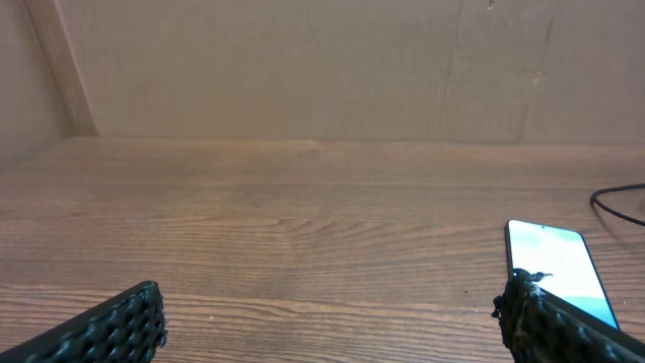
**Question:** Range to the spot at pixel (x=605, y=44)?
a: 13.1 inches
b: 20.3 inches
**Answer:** b

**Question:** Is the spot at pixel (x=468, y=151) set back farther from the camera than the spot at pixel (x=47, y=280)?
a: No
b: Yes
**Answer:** b

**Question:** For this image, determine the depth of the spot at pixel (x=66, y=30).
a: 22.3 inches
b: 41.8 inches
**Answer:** a

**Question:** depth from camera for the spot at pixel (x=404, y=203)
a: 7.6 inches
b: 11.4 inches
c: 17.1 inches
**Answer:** c

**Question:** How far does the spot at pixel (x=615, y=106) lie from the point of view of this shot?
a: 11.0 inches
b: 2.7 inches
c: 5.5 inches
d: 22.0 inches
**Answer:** d

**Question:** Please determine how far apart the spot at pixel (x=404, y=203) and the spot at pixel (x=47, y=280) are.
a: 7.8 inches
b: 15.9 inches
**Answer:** b

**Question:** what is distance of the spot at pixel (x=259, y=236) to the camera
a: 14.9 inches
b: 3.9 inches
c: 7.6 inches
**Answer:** a

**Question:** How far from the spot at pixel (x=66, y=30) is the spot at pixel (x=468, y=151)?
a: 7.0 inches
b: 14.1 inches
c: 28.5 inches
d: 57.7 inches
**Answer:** c

